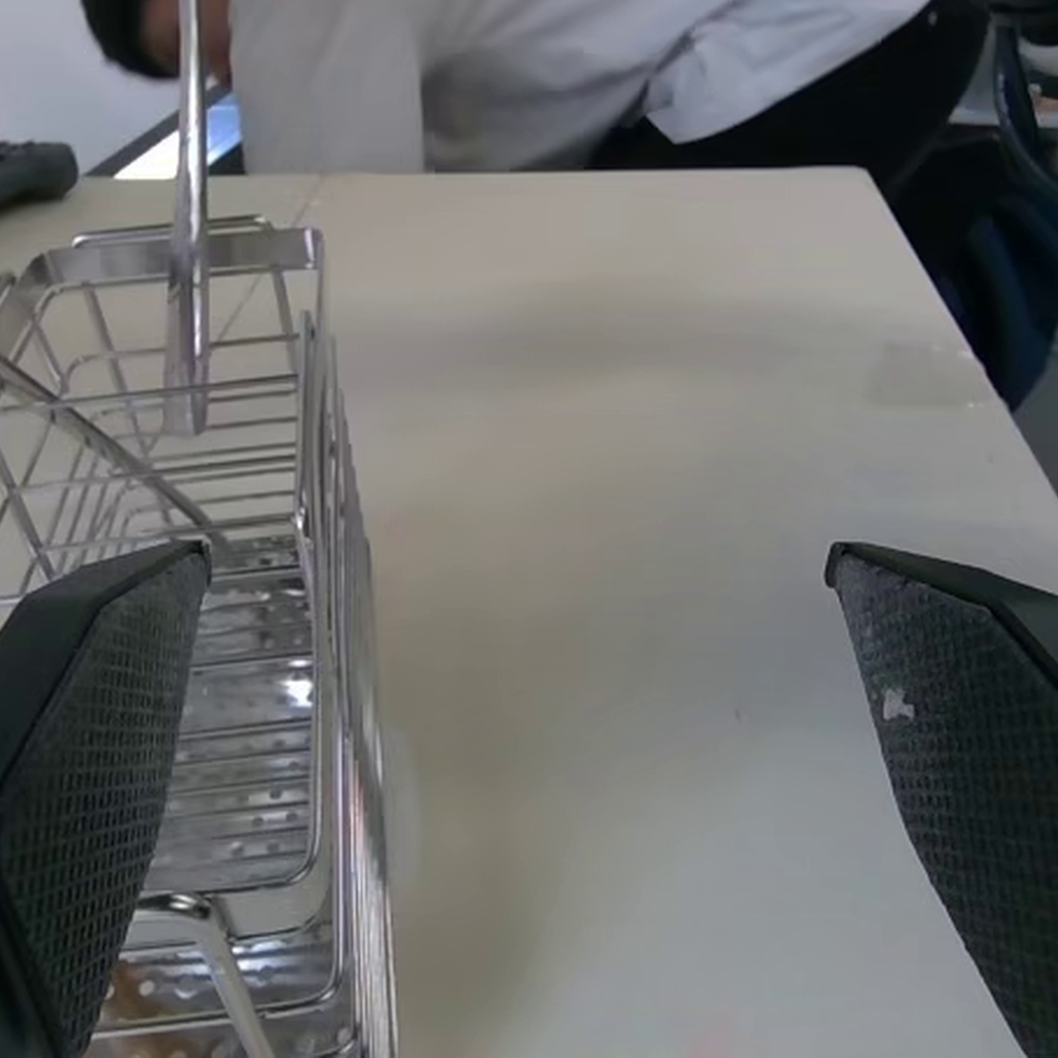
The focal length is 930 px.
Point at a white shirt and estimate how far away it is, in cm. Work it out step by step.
Location: (384, 56)
Edges: (231, 56), (852, 56)
Size in the image = 852 - 231 = 621 px
Actual size ~ 50.6 cm
Depth = focal length * actual size / size in the image = 930 * 50.6 / 621 = 75.8 cm
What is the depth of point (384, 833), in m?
0.26
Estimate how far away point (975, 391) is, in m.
0.42
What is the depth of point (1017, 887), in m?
0.07
